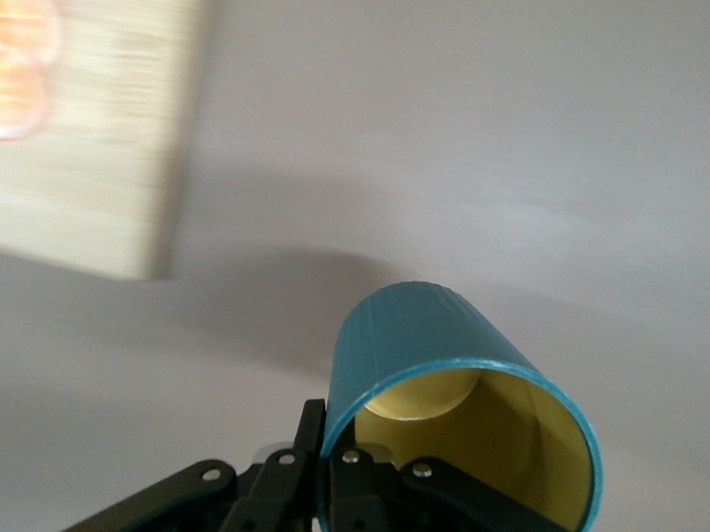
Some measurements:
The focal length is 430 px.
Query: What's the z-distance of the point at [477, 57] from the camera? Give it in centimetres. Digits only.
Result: 27.1
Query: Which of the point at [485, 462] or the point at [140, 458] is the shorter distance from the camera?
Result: point at [485, 462]
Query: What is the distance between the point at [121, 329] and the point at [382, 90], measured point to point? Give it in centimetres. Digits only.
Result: 24.6
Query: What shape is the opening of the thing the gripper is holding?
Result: Round
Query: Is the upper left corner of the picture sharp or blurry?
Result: Blurry
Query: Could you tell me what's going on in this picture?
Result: A black gripper holds a blue cup with a yellow inside above a pale grey surface, with a blurry light wooden board at the upper left.
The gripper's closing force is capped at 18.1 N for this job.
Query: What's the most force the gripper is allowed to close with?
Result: The gripper may close with at most 18.1 N.
